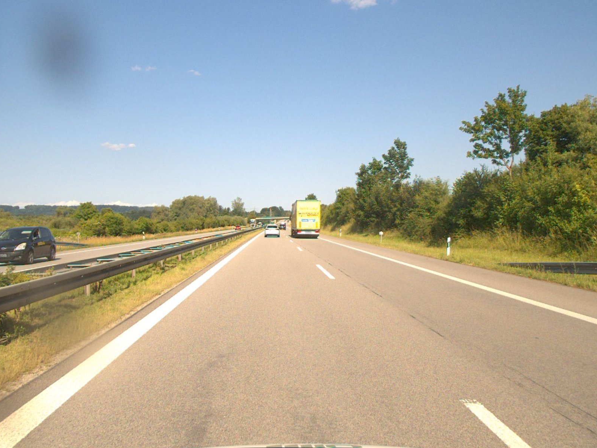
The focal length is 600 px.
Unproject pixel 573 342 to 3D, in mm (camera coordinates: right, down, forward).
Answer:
(3650, 1503, 8117)

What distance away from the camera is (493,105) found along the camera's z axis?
3457 centimetres

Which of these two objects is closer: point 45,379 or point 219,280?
point 45,379

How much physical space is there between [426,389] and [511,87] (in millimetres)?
31802

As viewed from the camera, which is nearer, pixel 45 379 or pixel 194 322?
pixel 45 379

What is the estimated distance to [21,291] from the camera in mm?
7600

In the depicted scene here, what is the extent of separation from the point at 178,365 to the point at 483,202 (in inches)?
1320

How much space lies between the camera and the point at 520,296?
13.3 meters

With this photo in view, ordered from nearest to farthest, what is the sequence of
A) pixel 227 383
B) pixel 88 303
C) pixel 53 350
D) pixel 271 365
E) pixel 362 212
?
pixel 227 383 < pixel 271 365 < pixel 53 350 < pixel 88 303 < pixel 362 212

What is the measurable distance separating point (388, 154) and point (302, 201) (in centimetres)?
1072

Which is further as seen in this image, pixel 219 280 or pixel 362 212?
pixel 362 212

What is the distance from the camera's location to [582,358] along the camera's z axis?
23.7ft

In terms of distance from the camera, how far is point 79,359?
6.82 metres

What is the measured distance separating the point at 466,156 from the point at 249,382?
1212 inches

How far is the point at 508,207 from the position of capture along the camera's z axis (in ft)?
108

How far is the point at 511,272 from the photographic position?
66.2 feet

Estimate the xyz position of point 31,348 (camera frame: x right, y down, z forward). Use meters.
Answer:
(-3.18, 1.42, 7.10)

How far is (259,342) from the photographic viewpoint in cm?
796

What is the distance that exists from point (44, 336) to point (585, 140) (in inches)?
2231

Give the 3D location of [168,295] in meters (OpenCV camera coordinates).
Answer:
(-2.76, 1.46, 12.78)

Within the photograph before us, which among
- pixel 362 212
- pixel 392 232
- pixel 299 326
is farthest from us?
pixel 362 212

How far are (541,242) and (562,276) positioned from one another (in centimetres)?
1058

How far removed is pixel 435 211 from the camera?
4958cm
